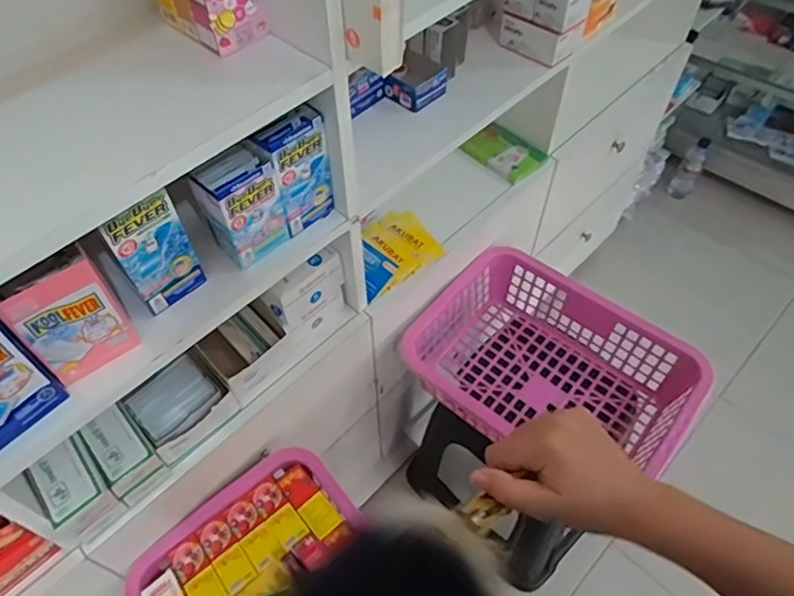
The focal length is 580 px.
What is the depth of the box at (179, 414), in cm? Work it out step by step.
Edge pixels: (143, 434), (216, 375)
True size: about 12.7 cm
Size in the image = sqrt((216 - 143)^2 + (434 - 375)^2) = 94 px
Distance = focal length * true size / size in the image = 580 * 12.7 / 94 = 78.4 cm
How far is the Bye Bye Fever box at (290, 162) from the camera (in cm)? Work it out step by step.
Edge pixels: (280, 119), (325, 217)
True size: about 12.8 cm
Size in the image = sqrt((325 - 280)^2 + (217 - 119)^2) = 108 px
Distance = focal length * true size / size in the image = 580 * 12.8 / 108 = 68.7 cm
